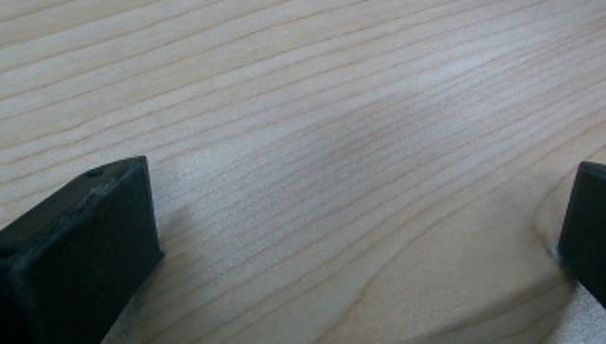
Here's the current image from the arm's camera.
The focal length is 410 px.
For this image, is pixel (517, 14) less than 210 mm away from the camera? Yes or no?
Yes

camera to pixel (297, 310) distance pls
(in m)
0.092

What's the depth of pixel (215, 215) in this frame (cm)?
10.2

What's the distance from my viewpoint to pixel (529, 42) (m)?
0.119

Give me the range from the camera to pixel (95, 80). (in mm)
118

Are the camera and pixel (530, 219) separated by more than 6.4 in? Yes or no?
No

